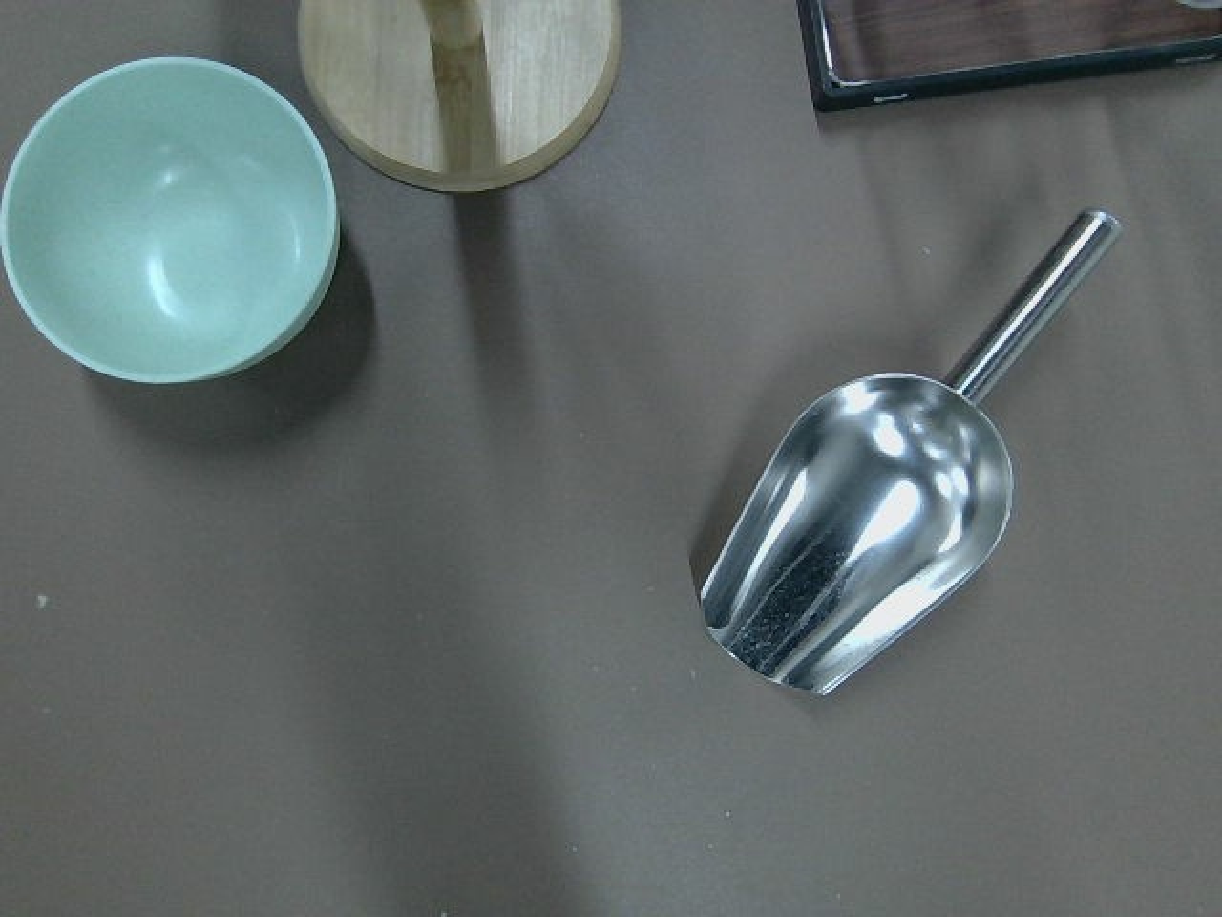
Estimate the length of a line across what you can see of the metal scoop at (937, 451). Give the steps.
Physical span ≈ 8.3 cm
Edge pixels: (864, 378), (1005, 520)
Span in pixels = √((1005 − 864)² + (520 − 378)²) = 200 px
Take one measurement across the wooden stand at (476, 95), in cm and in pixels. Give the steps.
Physical span ≈ 13.5 cm
Edge pixels: (314, 95), (608, 95)
Span in pixels = 608 − 314 = 294 px
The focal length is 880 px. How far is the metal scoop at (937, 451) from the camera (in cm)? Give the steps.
Distance = focal length × physical span / span in pixels = 880 × 8.3 / 200 = 36.5 cm
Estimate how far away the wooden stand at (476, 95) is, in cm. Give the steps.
Distance = focal length × physical span / span in pixels = 880 × 13.5 / 294 = 40.4 cm
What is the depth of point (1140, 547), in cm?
40.6
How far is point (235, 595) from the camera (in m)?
0.399
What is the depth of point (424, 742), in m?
0.396
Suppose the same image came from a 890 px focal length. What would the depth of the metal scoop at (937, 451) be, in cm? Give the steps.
Distance = focal length × physical span / span in pixels = 890 × 8.3 / 200 = 36.9 cm
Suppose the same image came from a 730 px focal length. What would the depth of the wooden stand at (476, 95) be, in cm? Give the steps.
Distance = focal length × physical span / span in pixels = 730 × 13.5 / 294 = 33.5 cm
